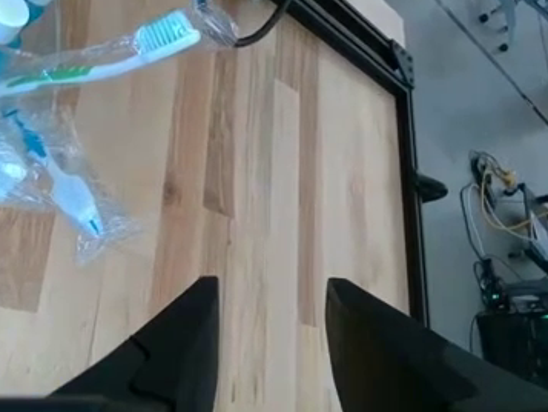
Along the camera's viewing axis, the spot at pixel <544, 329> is 289.4 cm out.
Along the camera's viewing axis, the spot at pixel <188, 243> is 42.3 cm out.
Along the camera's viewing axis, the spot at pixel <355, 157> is 66.5 cm out.
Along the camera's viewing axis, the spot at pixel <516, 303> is 322.4 cm out.
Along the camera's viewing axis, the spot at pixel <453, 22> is 402.5 cm out.
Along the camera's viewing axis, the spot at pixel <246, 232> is 47.9 cm out.
